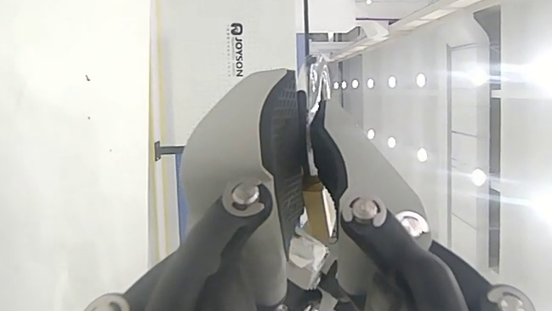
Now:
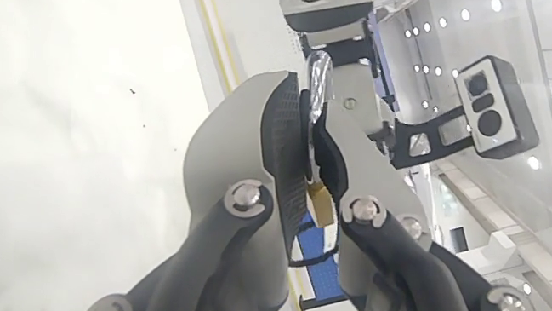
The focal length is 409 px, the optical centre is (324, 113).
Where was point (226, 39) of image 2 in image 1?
[159, 43]
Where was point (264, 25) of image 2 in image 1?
[201, 40]
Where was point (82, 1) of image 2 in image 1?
out of view
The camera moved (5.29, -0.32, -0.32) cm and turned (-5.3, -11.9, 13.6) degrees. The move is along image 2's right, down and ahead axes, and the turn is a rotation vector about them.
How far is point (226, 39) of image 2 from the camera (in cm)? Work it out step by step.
In image 1: (159, 43)
Lens distortion: small
Corrected for the turn = (159, 43) rotated by (5.3, 11.9, -13.6) degrees = (234, 39)
Parallax in x = 234 − 226 = 8 px, too small to triangulate
Depth ≈ 331.4 cm
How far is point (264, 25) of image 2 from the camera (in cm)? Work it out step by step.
In image 1: (201, 40)
Lens distortion: small
Corrected for the turn = (201, 40) rotated by (5.3, 11.9, -13.6) degrees = (270, 25)
Parallax in x = 270 − 264 = 6 px, too small to triangulate
Depth ≈ 324.3 cm
